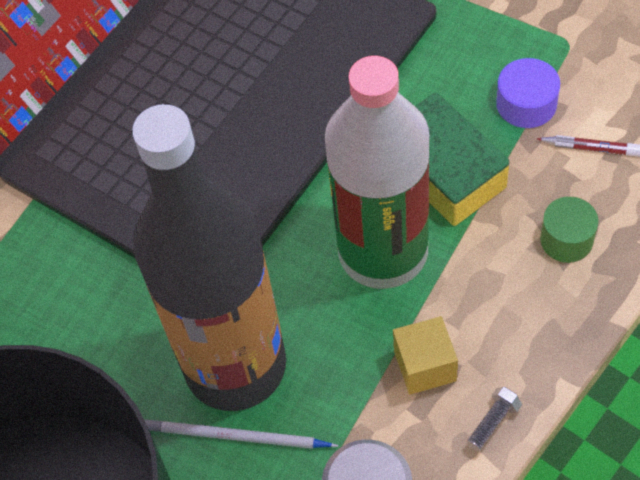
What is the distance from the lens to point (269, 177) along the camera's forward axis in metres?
0.99

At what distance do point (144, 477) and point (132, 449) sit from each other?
0.02 meters

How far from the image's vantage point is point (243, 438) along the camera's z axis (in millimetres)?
891

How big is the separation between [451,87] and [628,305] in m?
0.23

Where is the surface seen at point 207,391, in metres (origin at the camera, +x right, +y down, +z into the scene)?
(-0.078, 0.105, 0.883)

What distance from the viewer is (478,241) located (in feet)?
3.16

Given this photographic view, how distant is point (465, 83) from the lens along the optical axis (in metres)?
1.03

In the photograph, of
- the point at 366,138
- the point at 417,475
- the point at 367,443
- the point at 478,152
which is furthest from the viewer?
the point at 478,152

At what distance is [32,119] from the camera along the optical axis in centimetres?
102.3

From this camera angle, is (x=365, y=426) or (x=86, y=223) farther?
(x=86, y=223)

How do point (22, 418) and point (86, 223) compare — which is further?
point (86, 223)

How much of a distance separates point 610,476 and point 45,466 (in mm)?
860

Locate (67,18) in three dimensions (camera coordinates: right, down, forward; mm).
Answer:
(-205, -180, 1032)

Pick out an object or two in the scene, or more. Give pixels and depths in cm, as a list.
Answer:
- block [425,355]: 88.0 cm
- laptop [197,64]: 104.8 cm

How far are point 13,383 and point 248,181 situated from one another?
24.6 cm

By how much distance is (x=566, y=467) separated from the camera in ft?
5.10

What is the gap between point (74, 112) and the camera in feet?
3.39

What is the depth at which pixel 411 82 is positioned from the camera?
103.9 cm
